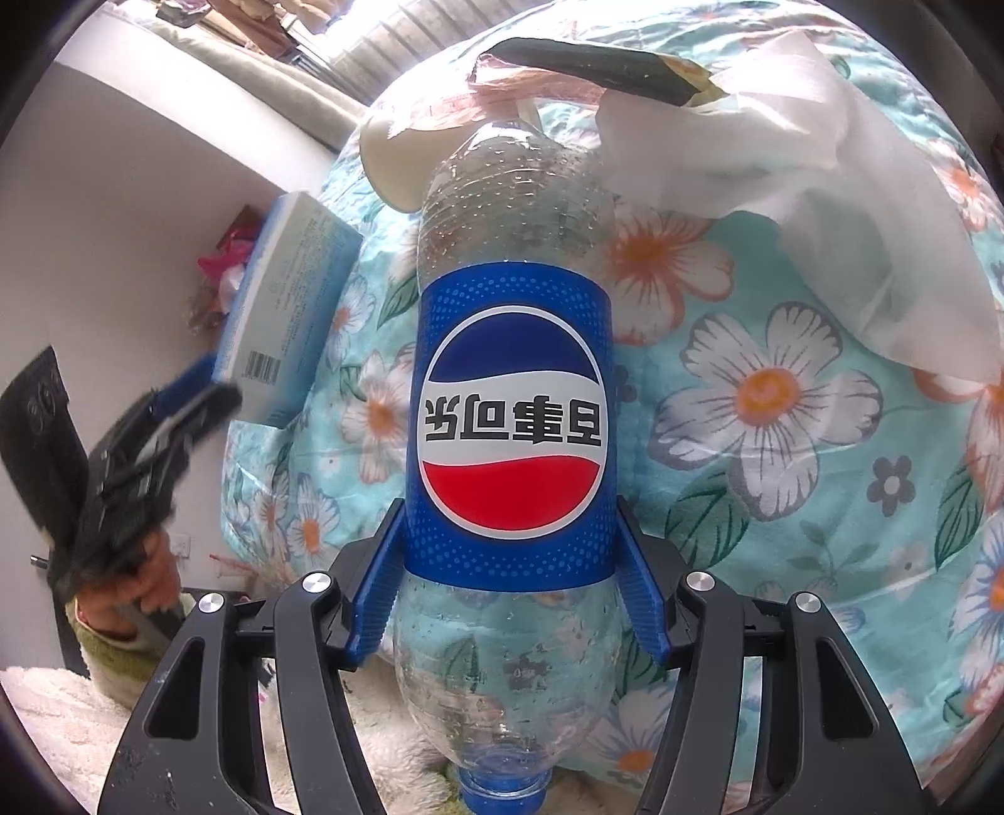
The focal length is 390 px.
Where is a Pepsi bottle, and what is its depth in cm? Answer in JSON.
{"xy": [518, 547], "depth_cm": 8.7}
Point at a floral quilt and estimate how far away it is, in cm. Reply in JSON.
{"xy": [792, 459], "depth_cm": 9.5}
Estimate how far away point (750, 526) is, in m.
0.100
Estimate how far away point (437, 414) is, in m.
0.096
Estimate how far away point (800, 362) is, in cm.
9.8
